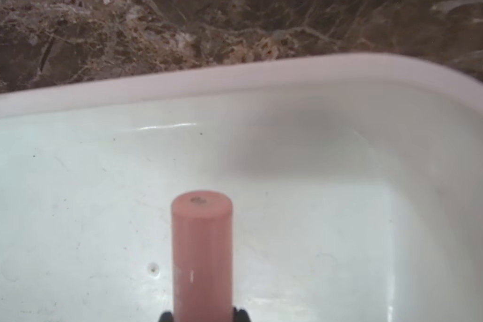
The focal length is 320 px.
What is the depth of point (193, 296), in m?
0.078
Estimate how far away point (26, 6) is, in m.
0.150
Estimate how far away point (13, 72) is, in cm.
15.5
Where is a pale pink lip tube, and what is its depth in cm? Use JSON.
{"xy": [201, 209], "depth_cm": 7.9}
